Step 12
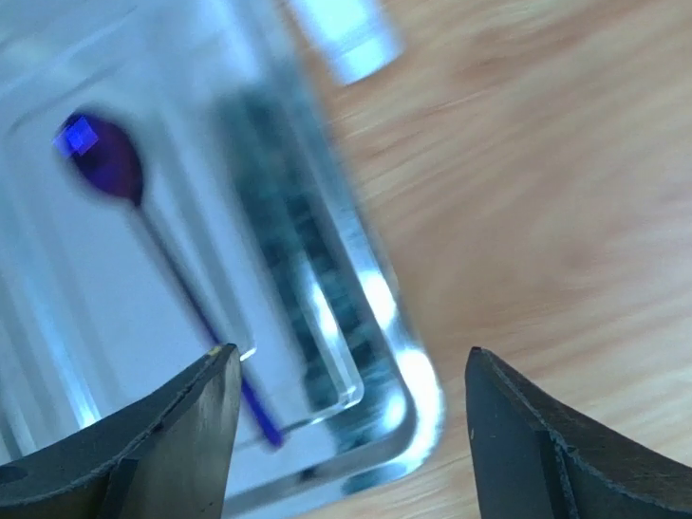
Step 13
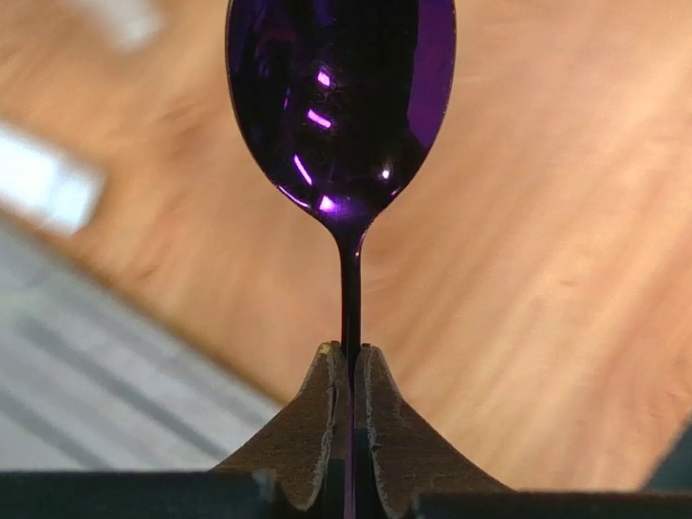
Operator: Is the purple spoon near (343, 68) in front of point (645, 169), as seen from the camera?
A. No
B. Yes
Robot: B. Yes
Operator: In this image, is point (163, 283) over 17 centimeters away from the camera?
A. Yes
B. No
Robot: A. Yes
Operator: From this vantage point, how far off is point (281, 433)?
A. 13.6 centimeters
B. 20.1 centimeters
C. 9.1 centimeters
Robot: C. 9.1 centimeters
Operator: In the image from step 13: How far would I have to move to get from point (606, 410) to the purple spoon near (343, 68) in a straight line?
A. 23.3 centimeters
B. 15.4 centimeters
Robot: A. 23.3 centimeters
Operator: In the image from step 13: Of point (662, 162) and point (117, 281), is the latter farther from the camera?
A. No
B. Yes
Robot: B. Yes
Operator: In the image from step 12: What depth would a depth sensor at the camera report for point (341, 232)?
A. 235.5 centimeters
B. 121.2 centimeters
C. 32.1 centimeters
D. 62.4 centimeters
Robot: C. 32.1 centimeters
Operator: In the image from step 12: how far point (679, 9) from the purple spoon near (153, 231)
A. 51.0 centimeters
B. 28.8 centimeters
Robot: B. 28.8 centimeters
